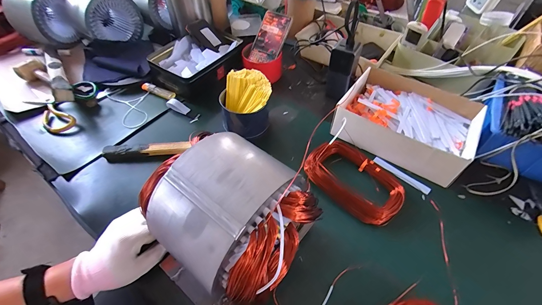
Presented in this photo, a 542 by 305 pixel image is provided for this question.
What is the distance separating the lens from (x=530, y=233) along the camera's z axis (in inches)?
16.67

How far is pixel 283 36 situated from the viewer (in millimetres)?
660

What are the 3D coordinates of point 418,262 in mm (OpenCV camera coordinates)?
(220, 163, 385)

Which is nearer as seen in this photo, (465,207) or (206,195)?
(206,195)

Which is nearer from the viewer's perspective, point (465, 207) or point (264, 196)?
point (264, 196)

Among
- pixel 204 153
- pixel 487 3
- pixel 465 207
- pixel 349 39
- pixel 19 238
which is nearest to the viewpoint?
pixel 204 153

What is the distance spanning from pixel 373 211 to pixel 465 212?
6.55 inches

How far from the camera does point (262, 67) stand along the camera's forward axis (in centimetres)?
64.2

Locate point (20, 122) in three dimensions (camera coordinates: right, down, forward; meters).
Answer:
(-0.567, -0.068, 0.586)

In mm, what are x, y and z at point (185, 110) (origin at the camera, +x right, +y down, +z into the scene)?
(-196, -96, 594)

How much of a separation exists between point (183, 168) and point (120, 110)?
0.450 meters

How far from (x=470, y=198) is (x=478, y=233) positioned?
0.071 m

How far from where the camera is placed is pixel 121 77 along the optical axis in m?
0.639

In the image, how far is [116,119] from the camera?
0.585 m

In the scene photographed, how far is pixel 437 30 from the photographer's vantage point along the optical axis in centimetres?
66.1

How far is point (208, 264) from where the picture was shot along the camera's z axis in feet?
0.743

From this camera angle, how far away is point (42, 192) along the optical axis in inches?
53.67

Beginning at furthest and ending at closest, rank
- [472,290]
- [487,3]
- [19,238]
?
[19,238] > [487,3] > [472,290]

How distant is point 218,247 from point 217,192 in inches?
1.88

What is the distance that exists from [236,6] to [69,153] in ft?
2.298

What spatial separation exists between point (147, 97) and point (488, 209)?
2.434ft

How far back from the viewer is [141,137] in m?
0.561

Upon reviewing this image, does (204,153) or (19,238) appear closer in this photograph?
(204,153)
